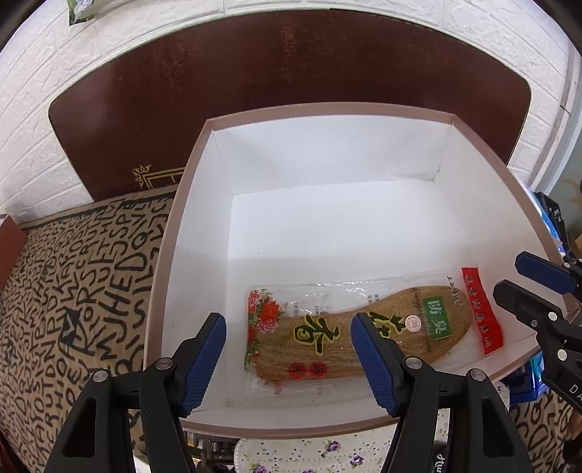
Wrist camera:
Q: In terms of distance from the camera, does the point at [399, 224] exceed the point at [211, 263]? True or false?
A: true
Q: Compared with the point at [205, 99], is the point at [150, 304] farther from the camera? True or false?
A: false
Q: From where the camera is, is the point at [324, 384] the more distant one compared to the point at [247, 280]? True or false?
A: false
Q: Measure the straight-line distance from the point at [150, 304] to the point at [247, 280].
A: It comes to 13.9 cm.
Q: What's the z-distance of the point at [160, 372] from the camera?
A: I'd estimate 6.1 cm.
